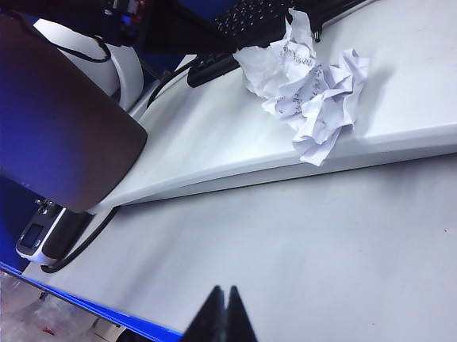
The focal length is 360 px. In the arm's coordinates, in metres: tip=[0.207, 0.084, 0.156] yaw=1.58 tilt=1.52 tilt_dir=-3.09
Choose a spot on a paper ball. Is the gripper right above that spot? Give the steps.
Paper ball: at (306, 89)
Going straight down, the gripper lands: below the picture
Error right in the picture ≈ 0.014 m
Error up in the picture ≈ 0.180 m
Picture right, in the arm's axes = (cos(yaw), sin(yaw)) = (cos(1.58), sin(1.58)) = (-0.009, 1.000)
Picture up, in the arm's axes = (-sin(yaw), cos(yaw)) = (-1.000, -0.009)
Move = error right × picture right + error up × picture up = 0.014 × (-0.009, 1.000) + 0.180 × (-1.000, -0.009) = (-0.180, 0.012) m
Target = tip + move = (0.207, 0.084) + (-0.180, 0.012) = (0.027, 0.096) m
Distance to move = √((-0.180)² + 0.012²) = 0.180 m
Lined up (within 0.02 m)? 0.180 ≥ 0.02, so no
